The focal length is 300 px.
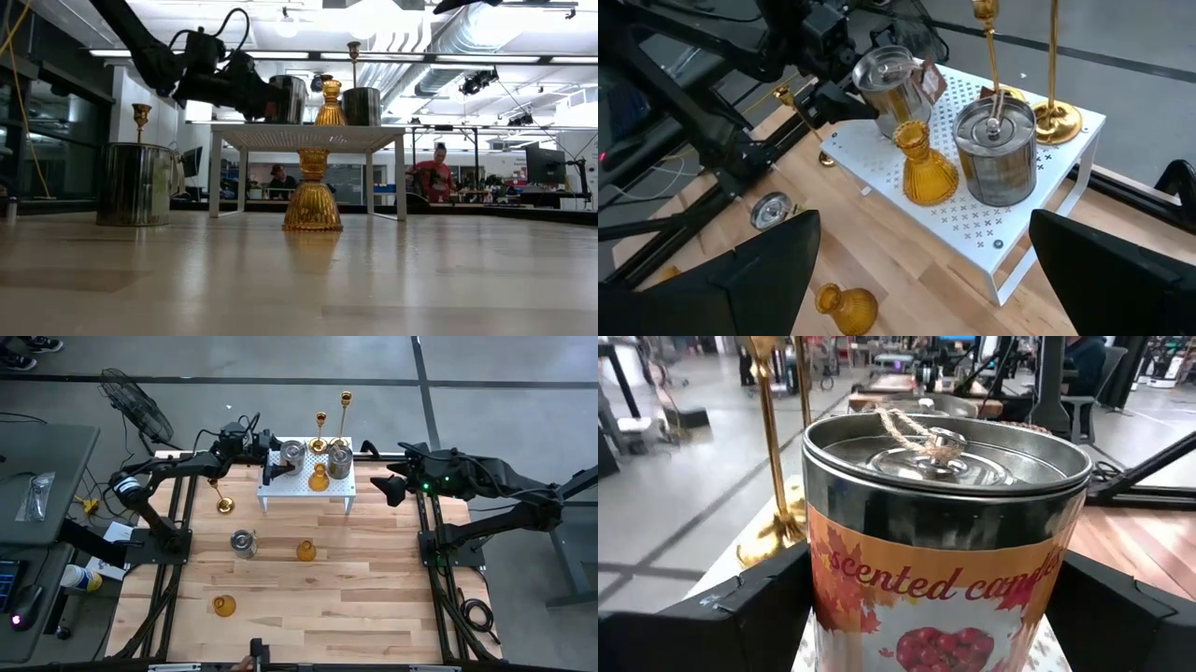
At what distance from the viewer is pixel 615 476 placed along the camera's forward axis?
2.480m

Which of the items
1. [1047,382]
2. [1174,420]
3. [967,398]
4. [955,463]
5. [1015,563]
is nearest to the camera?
[1015,563]

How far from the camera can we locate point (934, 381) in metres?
1.595

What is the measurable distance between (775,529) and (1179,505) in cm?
75.5

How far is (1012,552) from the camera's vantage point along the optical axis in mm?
61

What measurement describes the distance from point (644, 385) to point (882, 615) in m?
5.086

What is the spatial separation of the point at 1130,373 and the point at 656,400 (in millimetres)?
5752

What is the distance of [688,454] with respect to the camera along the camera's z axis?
9.632 feet

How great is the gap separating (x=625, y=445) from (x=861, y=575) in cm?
370.5

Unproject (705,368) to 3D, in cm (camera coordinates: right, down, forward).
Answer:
(-349.0, -248.9, 538.0)

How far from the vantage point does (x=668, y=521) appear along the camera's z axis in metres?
1.947

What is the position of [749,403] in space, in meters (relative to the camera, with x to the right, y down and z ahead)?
(-2.307, -1.581, 4.615)

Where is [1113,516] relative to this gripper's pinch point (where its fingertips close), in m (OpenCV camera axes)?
(0.401, 0.000, 0.466)

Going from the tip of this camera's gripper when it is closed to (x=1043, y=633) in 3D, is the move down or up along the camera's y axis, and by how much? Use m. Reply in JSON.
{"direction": "down", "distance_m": 0.126}

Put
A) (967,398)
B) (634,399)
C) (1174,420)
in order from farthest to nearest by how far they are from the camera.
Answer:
(1174,420)
(634,399)
(967,398)

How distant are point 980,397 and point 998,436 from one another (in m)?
1.575

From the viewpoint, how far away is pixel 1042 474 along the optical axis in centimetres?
8.5

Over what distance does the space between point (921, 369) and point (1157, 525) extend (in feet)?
4.410

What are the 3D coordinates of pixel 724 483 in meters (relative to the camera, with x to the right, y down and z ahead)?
(-1.410, -0.190, 2.429)

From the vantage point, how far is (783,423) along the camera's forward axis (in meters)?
3.784

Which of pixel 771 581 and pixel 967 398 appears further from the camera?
pixel 967 398

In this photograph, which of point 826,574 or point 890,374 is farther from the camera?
point 890,374

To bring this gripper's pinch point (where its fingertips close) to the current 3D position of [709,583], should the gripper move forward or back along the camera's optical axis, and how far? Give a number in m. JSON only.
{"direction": "forward", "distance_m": 0.075}

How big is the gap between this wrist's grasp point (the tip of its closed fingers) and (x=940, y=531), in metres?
0.054

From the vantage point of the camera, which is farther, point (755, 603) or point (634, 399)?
point (634, 399)

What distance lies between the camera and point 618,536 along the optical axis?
70.97 inches

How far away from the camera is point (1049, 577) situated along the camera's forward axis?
0.240 ft
